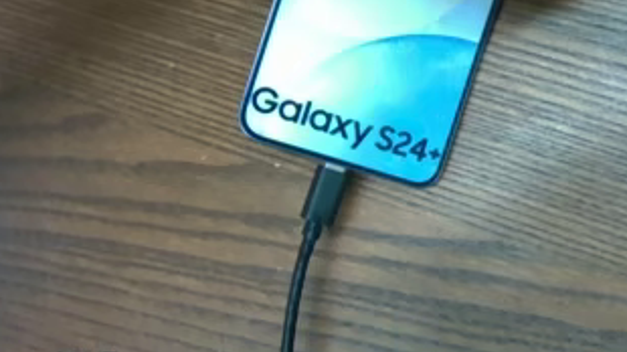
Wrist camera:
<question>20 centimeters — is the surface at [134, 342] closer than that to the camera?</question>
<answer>No</answer>
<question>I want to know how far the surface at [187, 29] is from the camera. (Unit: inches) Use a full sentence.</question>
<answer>Looking through the camera, the surface at [187, 29] is about 11.3 inches away.</answer>
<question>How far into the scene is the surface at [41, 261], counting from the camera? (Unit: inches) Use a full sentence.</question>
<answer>The surface at [41, 261] lies at roughly 12.3 inches from the camera.</answer>
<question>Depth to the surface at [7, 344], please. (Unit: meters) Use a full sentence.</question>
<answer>The surface at [7, 344] sits 0.318 meters from the camera.</answer>
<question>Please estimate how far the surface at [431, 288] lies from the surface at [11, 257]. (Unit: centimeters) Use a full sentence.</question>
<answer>The distance of the surface at [431, 288] from the surface at [11, 257] is about 19.0 centimeters.</answer>
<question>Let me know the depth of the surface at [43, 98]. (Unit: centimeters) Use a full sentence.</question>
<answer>Looking through the camera, the surface at [43, 98] is about 31.2 centimeters away.</answer>
